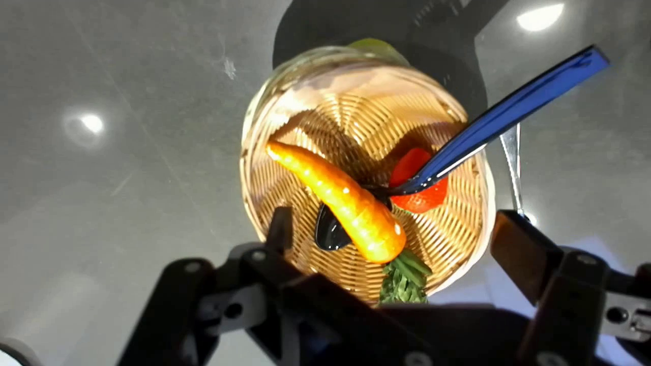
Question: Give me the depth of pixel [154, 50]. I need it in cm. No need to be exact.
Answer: 35 cm

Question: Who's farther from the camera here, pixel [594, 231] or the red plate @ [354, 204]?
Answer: Not in view

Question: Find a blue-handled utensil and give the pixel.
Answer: [514, 113]

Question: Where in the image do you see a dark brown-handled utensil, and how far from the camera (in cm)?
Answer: Dark brown-handled utensil not visible

